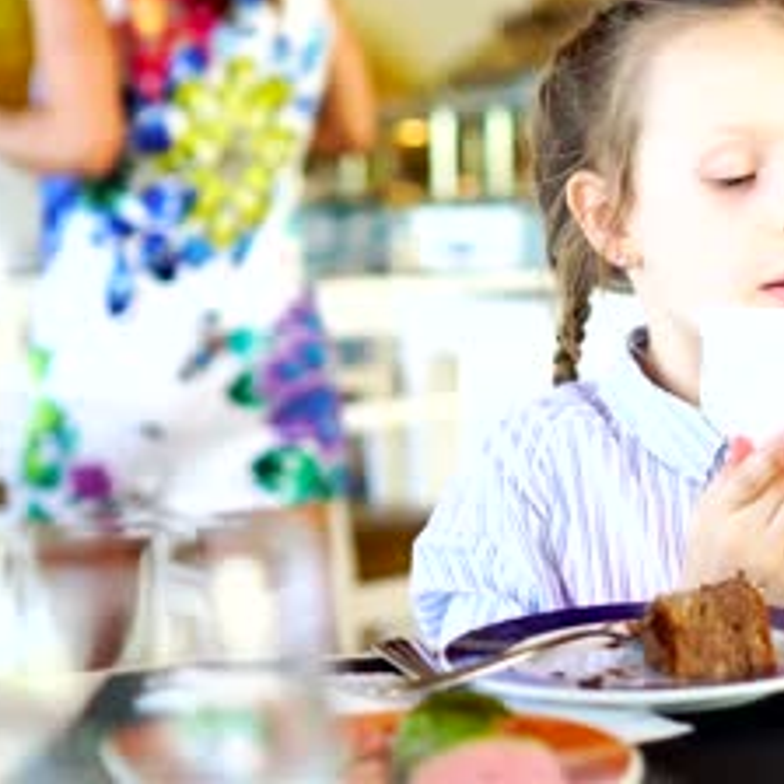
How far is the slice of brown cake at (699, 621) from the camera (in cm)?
99.1
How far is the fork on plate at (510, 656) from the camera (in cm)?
102.5
